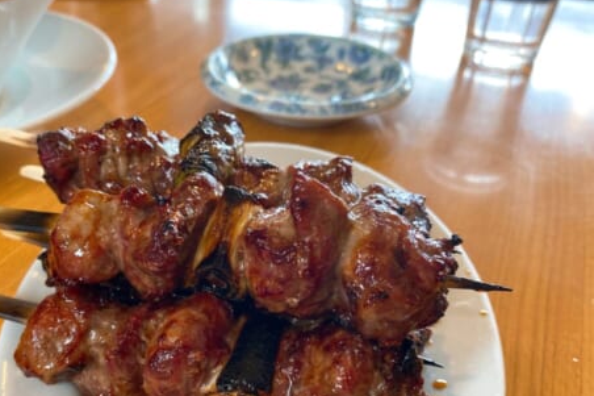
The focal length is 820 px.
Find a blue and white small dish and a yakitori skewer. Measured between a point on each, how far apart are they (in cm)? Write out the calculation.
Blue and white small dish: pixel (305, 76), depth ≈ 43.2 cm
Yakitori skewer: pixel (254, 258), depth ≈ 20.3 cm
Difference across the image ≈ 10.5 cm
Depth difference = 43.2 − 20.3 = 22.9 cm
Distance = √(difference across the image² + depth difference²) = √(10.5² + 22.9²) = 25.2 cm
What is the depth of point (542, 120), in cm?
40.7
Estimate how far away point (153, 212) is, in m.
0.217
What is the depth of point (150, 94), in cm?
42.7
